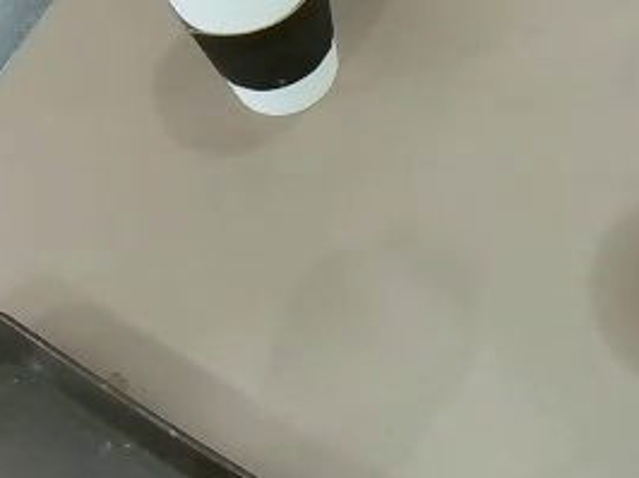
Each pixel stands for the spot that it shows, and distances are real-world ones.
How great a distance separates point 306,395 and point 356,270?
2.62 inches

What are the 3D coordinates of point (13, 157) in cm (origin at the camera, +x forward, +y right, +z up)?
(49.3, -18.2, 4.8)

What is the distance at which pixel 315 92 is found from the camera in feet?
1.511

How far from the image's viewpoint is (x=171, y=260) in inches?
17.74

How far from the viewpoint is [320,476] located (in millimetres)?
398

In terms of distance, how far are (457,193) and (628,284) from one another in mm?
97

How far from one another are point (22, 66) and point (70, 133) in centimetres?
6.7

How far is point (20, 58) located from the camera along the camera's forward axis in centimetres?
51.8

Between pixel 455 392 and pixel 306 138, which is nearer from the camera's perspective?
pixel 455 392

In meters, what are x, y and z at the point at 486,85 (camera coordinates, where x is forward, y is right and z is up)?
(0.451, 0.088, 0.082)

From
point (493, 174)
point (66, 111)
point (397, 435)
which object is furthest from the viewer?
point (66, 111)

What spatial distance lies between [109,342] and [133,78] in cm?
15.6

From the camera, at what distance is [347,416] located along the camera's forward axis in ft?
1.331

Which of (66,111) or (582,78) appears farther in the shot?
(66,111)

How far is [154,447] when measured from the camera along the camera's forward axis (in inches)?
16.17

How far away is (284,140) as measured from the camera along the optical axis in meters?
0.462

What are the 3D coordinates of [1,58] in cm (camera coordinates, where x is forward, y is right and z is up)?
(61.3, -23.9, 13.3)

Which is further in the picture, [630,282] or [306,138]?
[306,138]

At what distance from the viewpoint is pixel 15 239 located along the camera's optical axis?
0.473 m

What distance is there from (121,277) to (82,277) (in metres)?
0.023

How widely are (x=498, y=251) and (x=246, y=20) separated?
16.4cm

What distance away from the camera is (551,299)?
40.6 centimetres

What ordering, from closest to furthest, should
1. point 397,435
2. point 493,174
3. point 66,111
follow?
point 397,435, point 493,174, point 66,111
